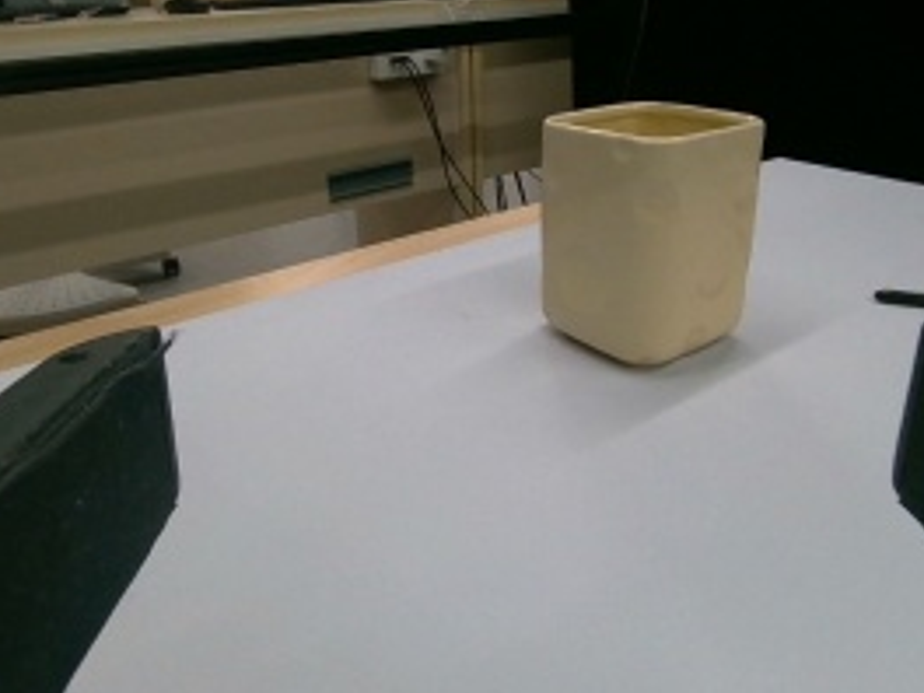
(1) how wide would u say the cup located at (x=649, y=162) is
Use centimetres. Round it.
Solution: 10 centimetres
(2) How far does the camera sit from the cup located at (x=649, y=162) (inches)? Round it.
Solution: 12 inches
